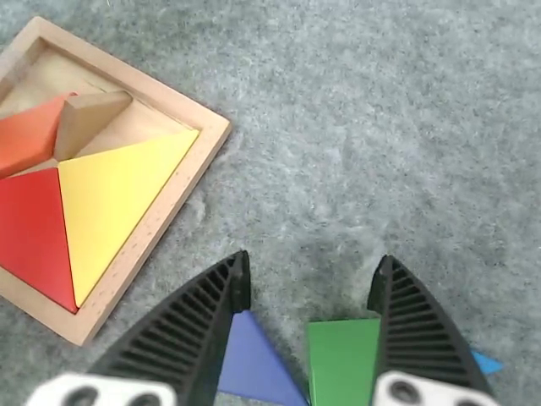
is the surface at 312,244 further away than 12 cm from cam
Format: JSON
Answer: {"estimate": true}
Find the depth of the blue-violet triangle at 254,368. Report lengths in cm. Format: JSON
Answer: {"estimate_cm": 17.3}
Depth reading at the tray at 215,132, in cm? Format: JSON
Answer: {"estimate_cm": 20.1}
